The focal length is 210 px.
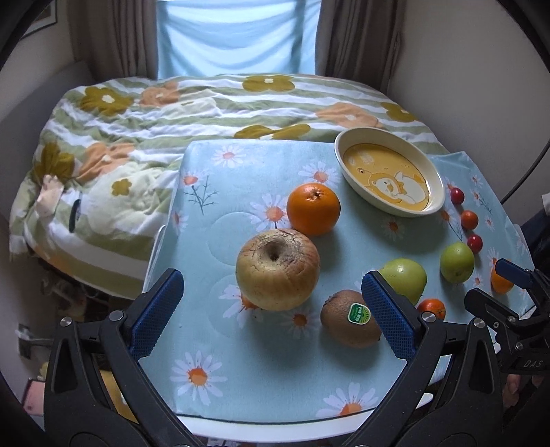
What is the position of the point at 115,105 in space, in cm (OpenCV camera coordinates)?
(-77.9, -51.6, 72.9)

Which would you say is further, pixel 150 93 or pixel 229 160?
pixel 150 93

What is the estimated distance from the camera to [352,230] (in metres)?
0.248

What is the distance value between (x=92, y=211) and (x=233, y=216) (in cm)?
49.3

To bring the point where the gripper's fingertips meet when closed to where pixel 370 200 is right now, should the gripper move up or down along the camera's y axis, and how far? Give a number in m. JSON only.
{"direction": "up", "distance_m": 0.047}

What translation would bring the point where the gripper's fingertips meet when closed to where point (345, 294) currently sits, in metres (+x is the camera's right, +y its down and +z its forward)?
(0.064, 0.041, 0.041)

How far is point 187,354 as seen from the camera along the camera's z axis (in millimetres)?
152

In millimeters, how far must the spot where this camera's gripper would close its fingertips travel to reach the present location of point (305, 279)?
36

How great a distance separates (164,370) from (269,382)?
3.96 inches

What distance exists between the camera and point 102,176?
51.4 centimetres

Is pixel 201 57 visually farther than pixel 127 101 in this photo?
Yes

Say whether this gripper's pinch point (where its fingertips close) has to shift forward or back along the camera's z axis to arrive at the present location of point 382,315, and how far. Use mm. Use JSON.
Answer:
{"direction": "back", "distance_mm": 48}

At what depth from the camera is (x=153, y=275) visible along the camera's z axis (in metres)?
0.163

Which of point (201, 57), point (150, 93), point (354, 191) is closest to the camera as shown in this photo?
point (354, 191)

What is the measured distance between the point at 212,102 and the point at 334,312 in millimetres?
901

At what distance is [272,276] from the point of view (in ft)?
0.488

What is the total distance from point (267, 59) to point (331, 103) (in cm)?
74.4

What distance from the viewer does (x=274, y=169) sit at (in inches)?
12.06

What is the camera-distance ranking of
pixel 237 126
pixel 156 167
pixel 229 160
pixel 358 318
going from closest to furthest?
pixel 358 318 → pixel 229 160 → pixel 156 167 → pixel 237 126

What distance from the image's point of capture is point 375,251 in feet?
0.756

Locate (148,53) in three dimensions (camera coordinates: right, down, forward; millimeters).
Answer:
(-831, -1039, 929)

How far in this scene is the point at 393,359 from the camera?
15.0 centimetres

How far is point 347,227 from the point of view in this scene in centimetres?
25.0

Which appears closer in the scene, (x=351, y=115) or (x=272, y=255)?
(x=272, y=255)

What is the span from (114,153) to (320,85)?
40.12 inches

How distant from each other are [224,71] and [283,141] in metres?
1.283

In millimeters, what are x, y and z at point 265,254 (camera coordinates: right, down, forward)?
(-7, 35, 166)
